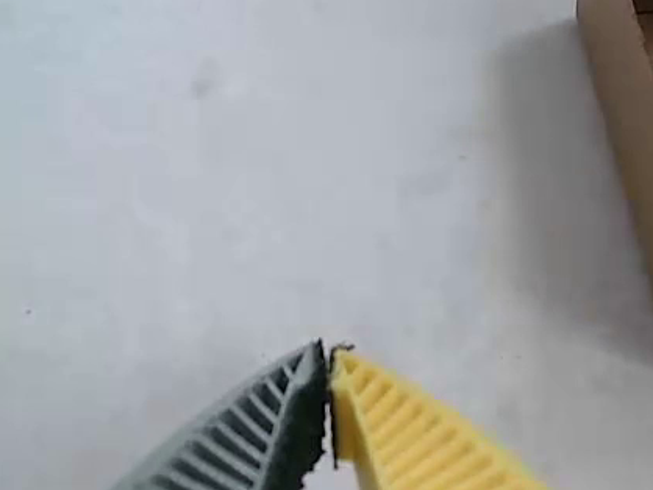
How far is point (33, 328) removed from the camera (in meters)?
0.23

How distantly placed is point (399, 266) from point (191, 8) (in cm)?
16.8

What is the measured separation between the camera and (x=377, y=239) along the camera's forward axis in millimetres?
230

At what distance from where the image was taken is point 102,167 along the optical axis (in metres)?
0.27

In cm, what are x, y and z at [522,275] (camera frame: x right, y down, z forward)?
(6.0, 0.9, 21.3)

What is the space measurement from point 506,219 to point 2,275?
0.558ft

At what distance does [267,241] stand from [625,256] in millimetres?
114

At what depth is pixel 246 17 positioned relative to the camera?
12.07 inches

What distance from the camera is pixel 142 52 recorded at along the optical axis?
0.30 metres

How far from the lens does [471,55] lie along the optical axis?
0.890ft

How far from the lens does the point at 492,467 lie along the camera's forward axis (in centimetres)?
9.8

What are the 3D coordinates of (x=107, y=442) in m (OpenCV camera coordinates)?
(-0.062, 0.056, 0.206)

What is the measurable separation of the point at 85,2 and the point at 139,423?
213 mm

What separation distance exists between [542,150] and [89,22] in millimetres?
209

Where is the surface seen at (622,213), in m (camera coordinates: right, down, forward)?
(0.094, -0.010, 0.219)

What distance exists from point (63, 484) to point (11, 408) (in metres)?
0.03

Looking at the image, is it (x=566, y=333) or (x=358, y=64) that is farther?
(x=358, y=64)

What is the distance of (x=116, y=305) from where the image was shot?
0.23 meters

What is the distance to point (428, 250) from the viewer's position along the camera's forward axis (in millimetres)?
224
